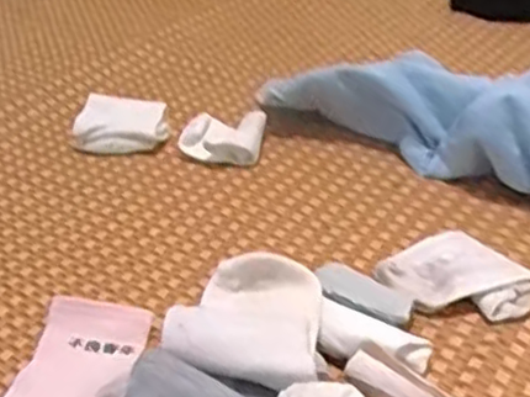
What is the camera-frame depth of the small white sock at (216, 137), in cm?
79.6
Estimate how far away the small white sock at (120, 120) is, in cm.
82.2
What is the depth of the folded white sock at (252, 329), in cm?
54.3
